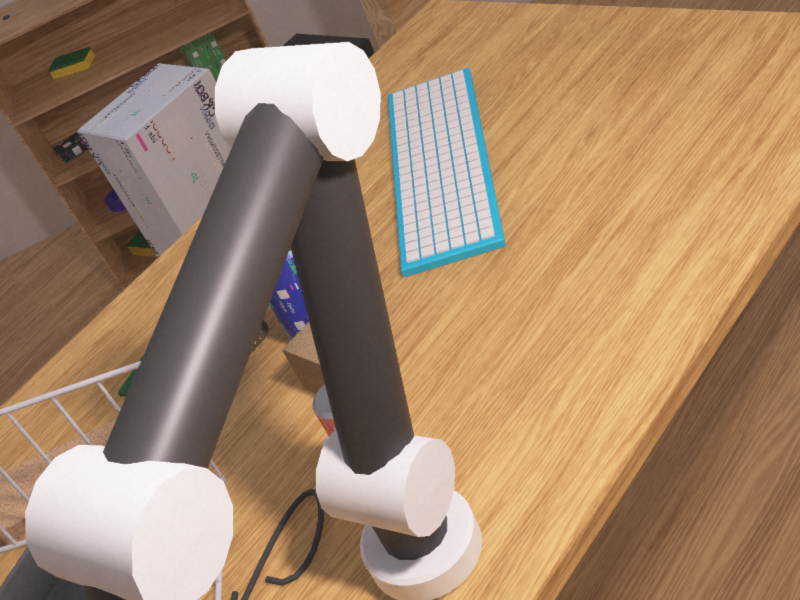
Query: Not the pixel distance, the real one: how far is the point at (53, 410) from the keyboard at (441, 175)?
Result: 0.6 m
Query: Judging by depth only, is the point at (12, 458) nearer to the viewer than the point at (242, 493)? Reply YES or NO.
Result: NO
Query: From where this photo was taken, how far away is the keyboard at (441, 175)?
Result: 1.4 m
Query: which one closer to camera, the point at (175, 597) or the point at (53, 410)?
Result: The point at (175, 597)
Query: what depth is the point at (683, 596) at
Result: 1.8 m
